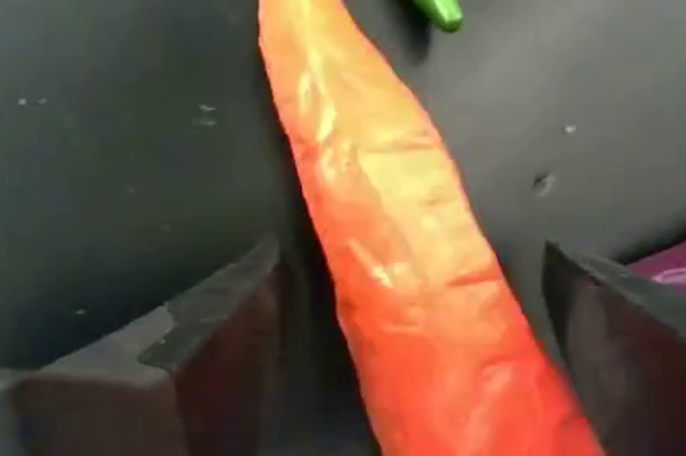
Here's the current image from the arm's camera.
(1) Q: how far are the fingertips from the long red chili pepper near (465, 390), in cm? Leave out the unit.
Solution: 3.5
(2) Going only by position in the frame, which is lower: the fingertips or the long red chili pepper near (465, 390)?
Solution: the long red chili pepper near (465, 390)
